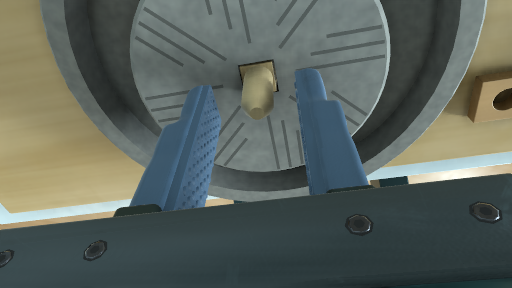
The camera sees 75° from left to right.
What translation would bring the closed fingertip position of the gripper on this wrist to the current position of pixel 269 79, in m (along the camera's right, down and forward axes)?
(0.006, -0.008, 0.001)

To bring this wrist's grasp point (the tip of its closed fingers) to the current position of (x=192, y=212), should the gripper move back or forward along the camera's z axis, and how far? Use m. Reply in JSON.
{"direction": "back", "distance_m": 0.082}

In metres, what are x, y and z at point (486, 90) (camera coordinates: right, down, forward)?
(0.157, -0.037, 0.229)

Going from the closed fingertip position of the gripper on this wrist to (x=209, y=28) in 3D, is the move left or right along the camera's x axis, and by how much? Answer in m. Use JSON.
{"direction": "left", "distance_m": 0.021}

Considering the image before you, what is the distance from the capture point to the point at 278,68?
0.520 feet

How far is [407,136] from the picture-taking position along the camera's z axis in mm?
211

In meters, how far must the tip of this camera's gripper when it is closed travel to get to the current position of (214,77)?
0.03

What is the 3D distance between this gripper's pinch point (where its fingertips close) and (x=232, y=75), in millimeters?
19

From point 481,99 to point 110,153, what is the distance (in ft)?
0.94

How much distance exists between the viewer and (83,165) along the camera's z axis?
293 mm

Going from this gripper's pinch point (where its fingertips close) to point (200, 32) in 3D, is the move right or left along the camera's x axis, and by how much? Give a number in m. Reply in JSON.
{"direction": "left", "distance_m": 0.025}

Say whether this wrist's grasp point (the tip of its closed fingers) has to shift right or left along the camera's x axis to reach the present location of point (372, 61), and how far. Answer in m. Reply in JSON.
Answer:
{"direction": "right", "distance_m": 0.054}

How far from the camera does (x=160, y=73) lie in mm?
162

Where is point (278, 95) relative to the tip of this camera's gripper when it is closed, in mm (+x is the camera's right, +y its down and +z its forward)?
(11, -3, 16)

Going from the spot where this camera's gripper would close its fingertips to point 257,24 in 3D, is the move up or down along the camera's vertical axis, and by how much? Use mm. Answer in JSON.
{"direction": "up", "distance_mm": 31}

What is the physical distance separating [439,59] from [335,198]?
0.16 metres

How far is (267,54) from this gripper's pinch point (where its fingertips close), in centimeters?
2.1

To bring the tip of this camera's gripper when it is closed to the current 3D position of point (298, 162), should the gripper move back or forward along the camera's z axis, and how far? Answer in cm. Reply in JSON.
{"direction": "forward", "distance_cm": 4.2}

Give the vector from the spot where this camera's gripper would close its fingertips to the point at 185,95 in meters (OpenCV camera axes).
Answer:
(-0.035, -0.003, 0.017)

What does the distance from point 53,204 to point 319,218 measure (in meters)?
0.34
